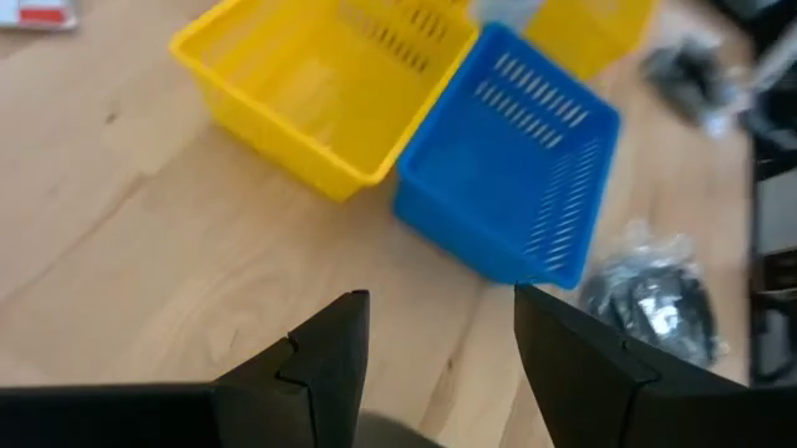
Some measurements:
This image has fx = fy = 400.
Shift the hand to face the yellow slotted plastic basket @ (325, 72): how much over and up or down, in centimetres?
=> left: 6.2 centimeters, up: 6.2 centimeters
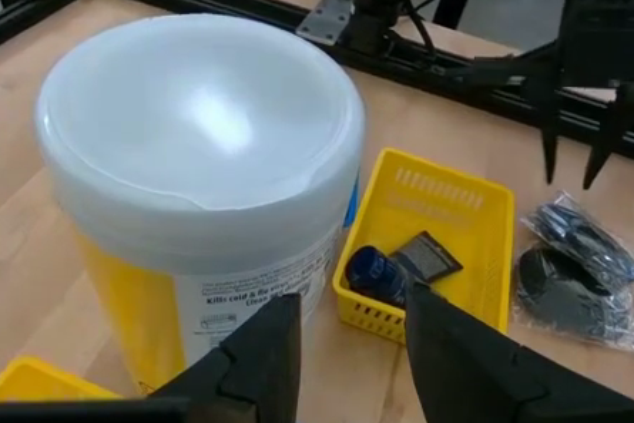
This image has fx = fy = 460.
Shift the hand to face the white cap: how much over and up or down, in centimetres?
=> left: 4.4 centimeters, up: 3.9 centimeters
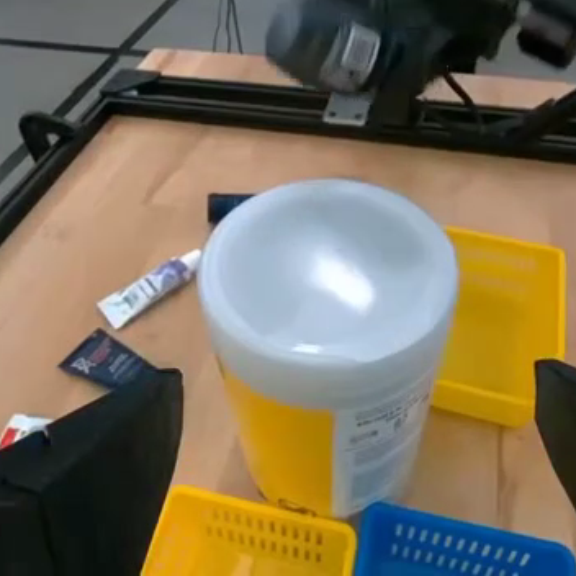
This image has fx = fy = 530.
Shift the hand to face the yellow slotted plastic basket @ (225, 535): how much over and up or down, in centimetres?
=> left: 6.2 centimeters, down: 20.5 centimeters
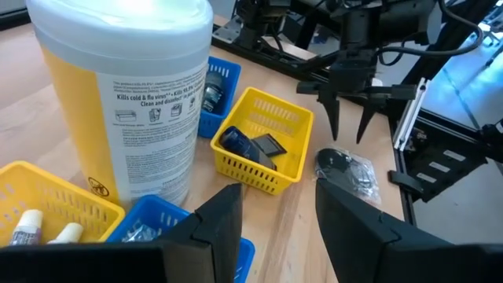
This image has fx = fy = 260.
Shift the hand to face the blue basket @ (154, 212): how much over and up or down, in centimetres?
=> left: 10.3 centimeters, down: 8.5 centimeters
